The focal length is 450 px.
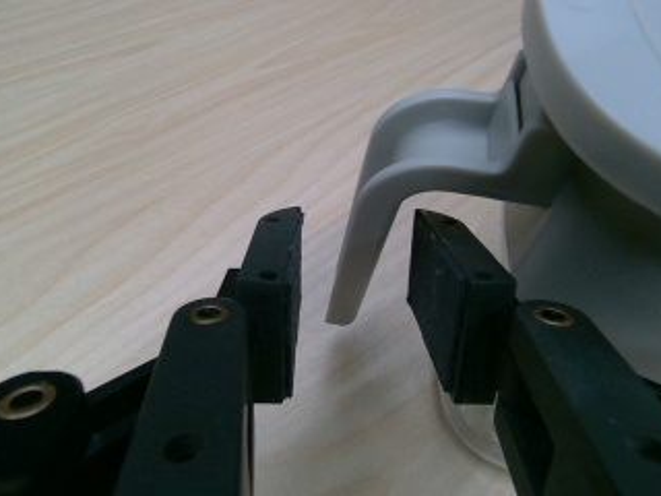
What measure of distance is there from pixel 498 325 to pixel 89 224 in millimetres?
162

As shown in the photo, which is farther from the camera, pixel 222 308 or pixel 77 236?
pixel 77 236

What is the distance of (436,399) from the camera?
0.144 m

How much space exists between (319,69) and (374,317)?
15.1cm

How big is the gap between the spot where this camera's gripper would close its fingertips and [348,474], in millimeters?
67

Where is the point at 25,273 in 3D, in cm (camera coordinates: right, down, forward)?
(-11.3, 1.0, 16.4)

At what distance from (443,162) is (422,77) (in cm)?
17.9

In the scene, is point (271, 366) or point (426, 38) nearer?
point (271, 366)

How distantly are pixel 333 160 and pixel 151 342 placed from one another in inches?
4.30

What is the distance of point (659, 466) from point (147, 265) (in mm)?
160

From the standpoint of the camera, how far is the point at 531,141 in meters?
0.079

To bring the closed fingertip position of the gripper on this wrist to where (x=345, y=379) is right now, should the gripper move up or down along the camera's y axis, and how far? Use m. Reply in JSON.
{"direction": "down", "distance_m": 0.041}

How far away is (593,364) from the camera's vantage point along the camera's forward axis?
0.064 m

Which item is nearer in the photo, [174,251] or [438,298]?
[438,298]

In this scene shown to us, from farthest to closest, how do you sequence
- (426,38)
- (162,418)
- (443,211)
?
(426,38) > (443,211) > (162,418)

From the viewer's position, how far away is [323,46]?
259 mm

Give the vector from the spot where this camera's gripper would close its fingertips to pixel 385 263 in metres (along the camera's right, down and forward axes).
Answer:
(0.012, 0.004, 0.062)

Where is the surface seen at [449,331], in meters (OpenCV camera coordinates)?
(0.022, 0.016, 0.084)

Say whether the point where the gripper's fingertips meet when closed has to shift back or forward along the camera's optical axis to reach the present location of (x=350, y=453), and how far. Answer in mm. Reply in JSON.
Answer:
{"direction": "forward", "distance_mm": 22}

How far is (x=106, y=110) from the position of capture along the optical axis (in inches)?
8.61

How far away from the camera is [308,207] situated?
188 millimetres

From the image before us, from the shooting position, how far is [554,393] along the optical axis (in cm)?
6.1

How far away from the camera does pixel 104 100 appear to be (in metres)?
0.223

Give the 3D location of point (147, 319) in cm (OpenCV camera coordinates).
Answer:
(-6.4, 2.5, 15.6)

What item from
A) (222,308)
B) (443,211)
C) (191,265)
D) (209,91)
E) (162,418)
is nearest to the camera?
(162,418)

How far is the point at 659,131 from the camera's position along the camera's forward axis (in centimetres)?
5.8

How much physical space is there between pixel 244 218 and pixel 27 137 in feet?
0.375
